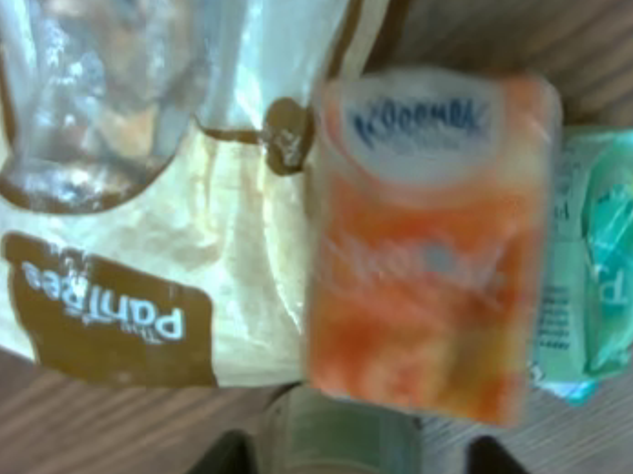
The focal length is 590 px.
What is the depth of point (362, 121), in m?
0.136
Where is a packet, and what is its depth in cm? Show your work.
Location: (435, 133)
Endpoints: (405, 407), (445, 72)
Size in pixels = √((445 - 405)² + (407 - 72)²) = 337 px
True size ≈ 8.2 cm
Distance = focal length · true size / size in pixels = 590 · 8.2 / 337 = 14.4 cm
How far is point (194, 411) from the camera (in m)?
0.240
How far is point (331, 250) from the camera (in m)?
0.148
